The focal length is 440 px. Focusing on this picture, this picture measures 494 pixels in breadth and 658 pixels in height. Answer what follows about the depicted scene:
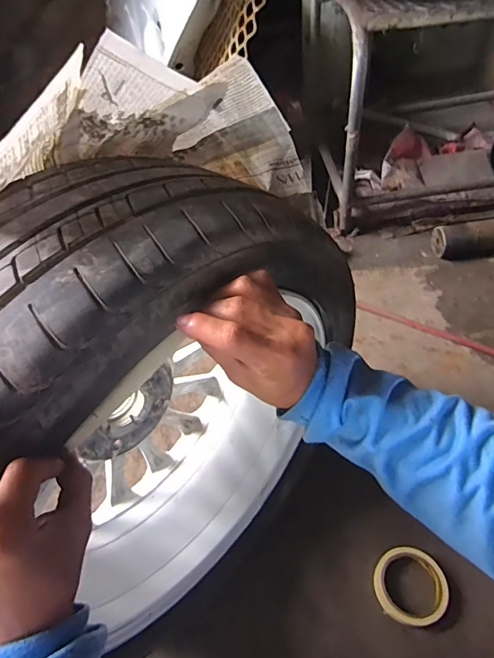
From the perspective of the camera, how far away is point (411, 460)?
0.322m

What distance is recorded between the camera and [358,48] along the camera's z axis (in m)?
0.885

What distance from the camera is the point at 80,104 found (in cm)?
35.1

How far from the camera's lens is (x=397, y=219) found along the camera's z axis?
48.12 inches

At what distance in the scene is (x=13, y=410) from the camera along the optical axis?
236mm

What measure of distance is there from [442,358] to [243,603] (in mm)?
605

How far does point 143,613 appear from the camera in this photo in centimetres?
53.9

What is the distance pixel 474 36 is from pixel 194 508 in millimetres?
1929

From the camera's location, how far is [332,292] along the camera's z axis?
483 millimetres

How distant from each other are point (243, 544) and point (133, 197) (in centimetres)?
59.8

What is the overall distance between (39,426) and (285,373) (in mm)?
148

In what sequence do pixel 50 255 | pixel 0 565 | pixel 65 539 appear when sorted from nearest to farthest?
pixel 0 565
pixel 65 539
pixel 50 255

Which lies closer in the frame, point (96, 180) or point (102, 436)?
point (96, 180)

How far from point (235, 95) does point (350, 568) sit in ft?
2.204

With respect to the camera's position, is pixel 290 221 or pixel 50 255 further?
pixel 290 221

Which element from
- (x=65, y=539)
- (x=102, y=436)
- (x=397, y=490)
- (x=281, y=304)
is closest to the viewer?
(x=65, y=539)

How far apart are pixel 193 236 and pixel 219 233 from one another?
0.069ft

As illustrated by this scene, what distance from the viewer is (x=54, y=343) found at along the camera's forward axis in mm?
244

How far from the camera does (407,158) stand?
129.5cm

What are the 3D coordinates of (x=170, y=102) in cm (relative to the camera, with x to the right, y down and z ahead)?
(-6.3, -18.9, 36.9)

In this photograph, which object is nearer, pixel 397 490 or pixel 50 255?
pixel 50 255

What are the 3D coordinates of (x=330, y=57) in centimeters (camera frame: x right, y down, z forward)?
(25.2, -82.1, 133.7)

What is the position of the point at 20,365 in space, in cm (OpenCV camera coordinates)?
(-12.2, 2.0, 23.8)
